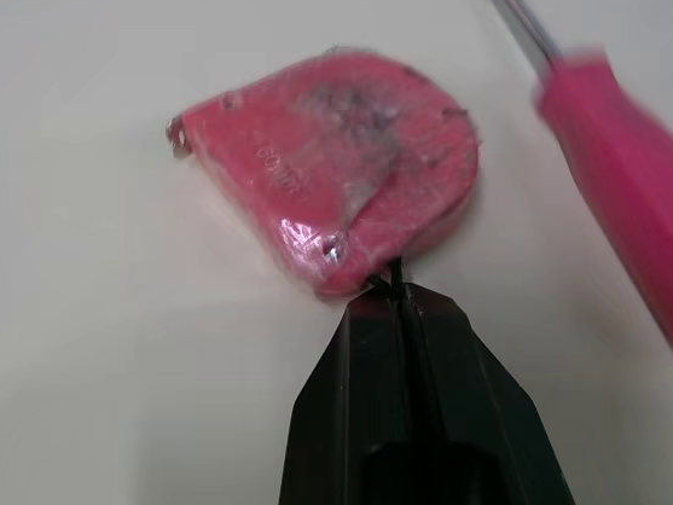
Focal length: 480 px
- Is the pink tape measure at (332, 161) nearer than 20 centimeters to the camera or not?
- yes
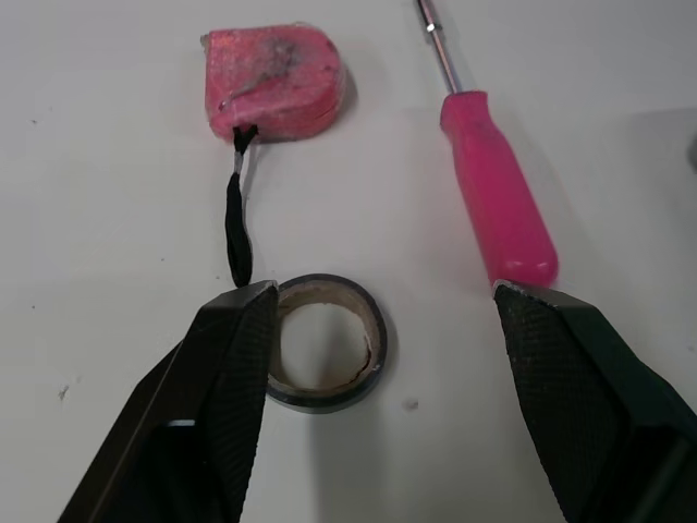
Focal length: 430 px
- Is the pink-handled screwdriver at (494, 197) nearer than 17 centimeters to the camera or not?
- yes
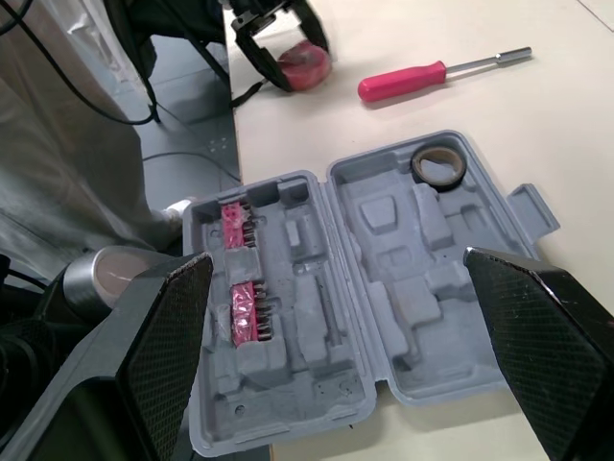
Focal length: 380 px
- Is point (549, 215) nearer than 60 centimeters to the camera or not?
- yes
